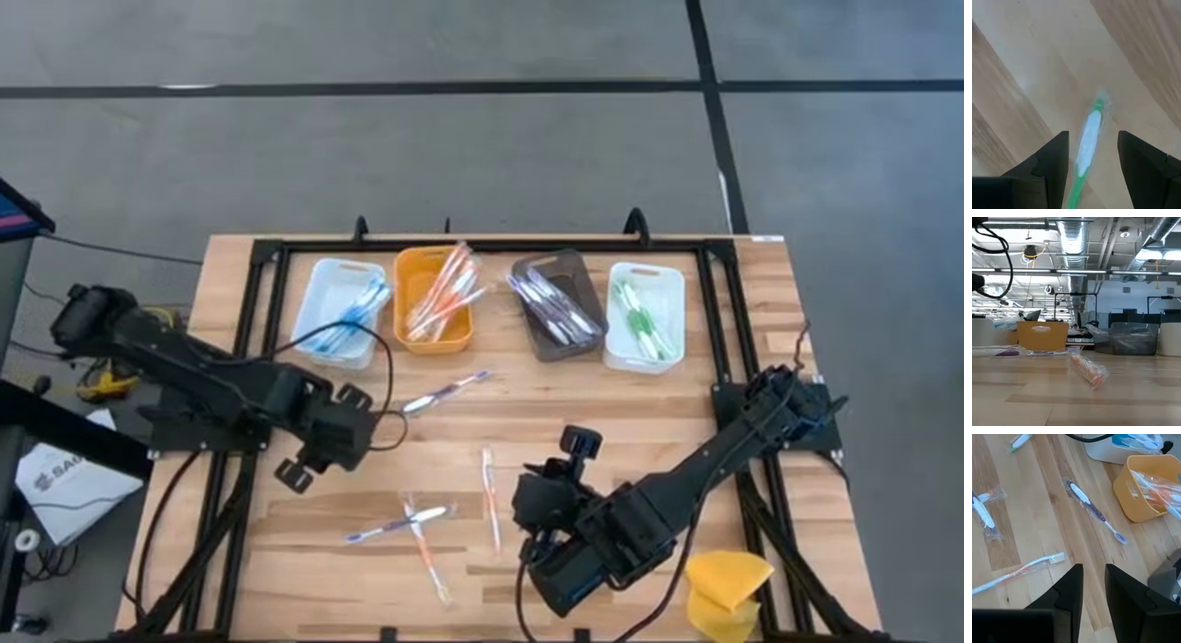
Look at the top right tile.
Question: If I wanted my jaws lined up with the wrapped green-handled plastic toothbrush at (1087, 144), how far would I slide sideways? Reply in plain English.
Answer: With respect to the gripper tips, the lateral displacement of the wrapped green-handled plastic toothbrush at (1087, 144) is 3 millimetres to the left.

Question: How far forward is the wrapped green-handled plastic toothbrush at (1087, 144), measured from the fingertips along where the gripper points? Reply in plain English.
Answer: Only counting the approach direction, the wrapped green-handled plastic toothbrush at (1087, 144) is forward of the fingertip plane by 50 millimetres.

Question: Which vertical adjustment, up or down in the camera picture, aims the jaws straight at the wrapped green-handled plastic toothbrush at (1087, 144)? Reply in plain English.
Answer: Seen from the hand camera, aiming at the wrapped green-handled plastic toothbrush at (1087, 144) calls for a shift down.

